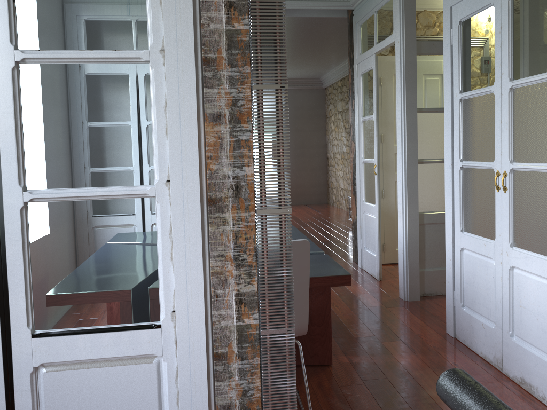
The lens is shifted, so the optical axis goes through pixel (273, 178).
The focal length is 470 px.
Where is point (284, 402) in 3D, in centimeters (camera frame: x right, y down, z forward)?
(4, 74, 157)

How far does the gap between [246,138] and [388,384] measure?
5.84ft

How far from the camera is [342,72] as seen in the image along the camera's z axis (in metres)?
9.60

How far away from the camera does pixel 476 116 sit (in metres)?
2.85

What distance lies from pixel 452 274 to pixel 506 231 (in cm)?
68

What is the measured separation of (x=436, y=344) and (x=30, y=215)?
8.52 feet

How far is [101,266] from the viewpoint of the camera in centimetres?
152

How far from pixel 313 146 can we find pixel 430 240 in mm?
7484

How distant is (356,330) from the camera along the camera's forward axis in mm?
3349

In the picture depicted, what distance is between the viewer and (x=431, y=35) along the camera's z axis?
5.21 metres

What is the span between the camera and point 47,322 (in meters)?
1.51

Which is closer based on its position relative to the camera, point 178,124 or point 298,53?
point 178,124

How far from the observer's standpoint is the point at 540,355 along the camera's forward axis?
235 cm

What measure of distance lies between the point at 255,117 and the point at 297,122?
389 inches

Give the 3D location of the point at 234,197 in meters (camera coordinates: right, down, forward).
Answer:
(-0.13, 0.06, 1.53)

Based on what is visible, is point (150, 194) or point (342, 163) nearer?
point (150, 194)

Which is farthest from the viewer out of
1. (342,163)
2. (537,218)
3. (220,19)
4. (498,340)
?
(342,163)

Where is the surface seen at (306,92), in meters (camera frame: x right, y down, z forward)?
(0.80, -2.08, 11.35)

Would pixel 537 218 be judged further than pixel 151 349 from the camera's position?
Yes

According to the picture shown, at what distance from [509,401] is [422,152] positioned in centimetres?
213

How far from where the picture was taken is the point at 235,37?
1.50m

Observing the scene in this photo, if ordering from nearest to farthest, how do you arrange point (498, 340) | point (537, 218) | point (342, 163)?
point (537, 218) → point (498, 340) → point (342, 163)

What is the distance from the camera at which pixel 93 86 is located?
4.89 ft
